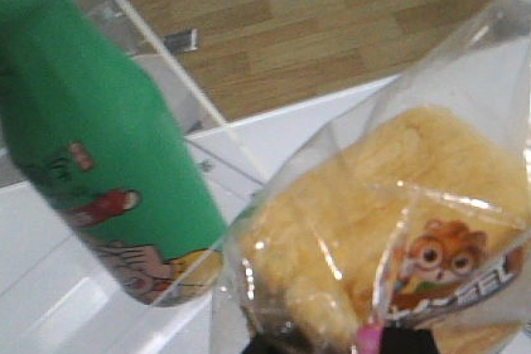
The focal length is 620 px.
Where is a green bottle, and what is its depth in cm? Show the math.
Pixel: (91, 132)
Edges: (19, 167), (140, 69)
Size in pixels = sqrt((140 - 19)^2 + (167 - 69)^2) = 156 px
Actual size: about 6.2 cm
Distance = focal length * actual size / size in pixels = 620 * 6.2 / 156 = 24.6 cm
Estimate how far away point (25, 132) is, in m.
0.233
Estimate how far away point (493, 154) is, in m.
0.137
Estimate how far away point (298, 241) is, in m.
0.121
